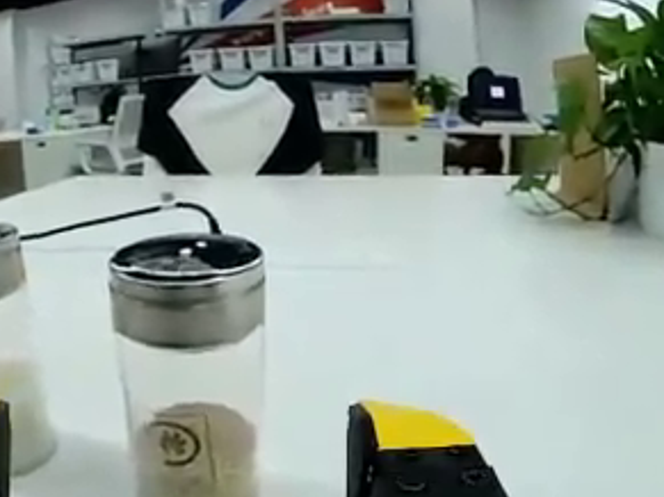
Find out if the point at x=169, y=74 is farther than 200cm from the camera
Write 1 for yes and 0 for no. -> 1
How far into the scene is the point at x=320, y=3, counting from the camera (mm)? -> The camera is 4756mm from the point at x=320, y=3.
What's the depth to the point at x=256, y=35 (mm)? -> Depth: 4772mm.
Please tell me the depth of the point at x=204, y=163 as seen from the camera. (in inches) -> Somewhere near 45.1in.
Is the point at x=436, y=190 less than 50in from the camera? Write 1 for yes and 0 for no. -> 1
